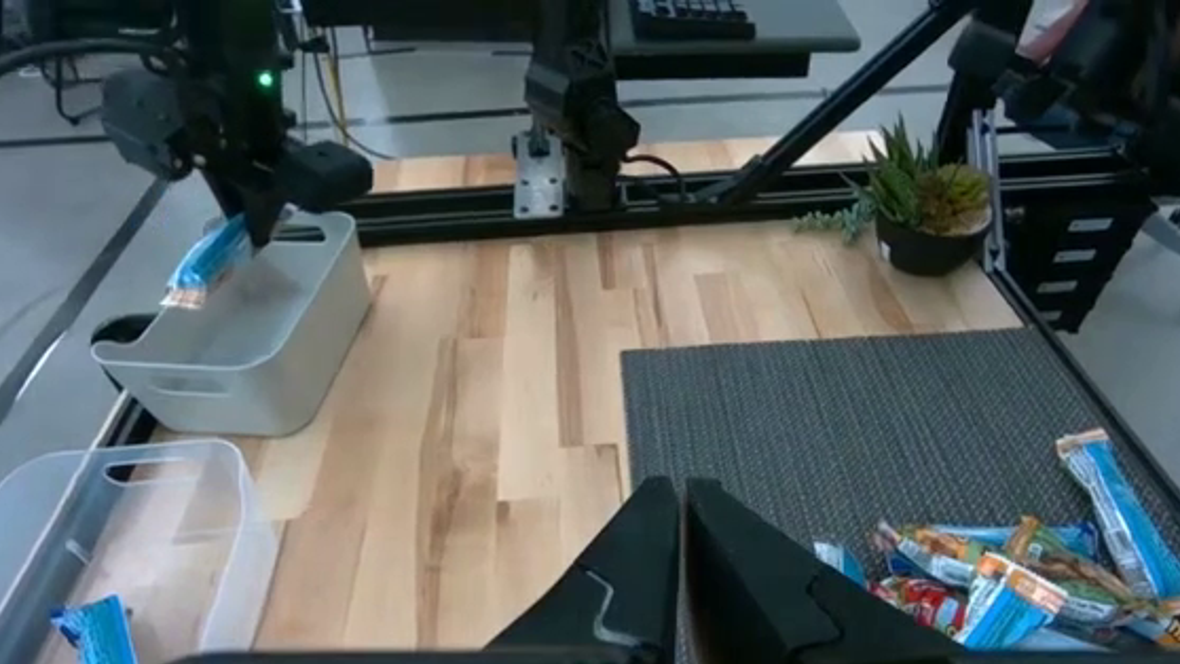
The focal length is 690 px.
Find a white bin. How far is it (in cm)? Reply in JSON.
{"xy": [273, 360], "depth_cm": 47.0}
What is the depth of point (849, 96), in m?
0.63
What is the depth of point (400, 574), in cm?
43.8
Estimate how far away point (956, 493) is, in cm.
47.0
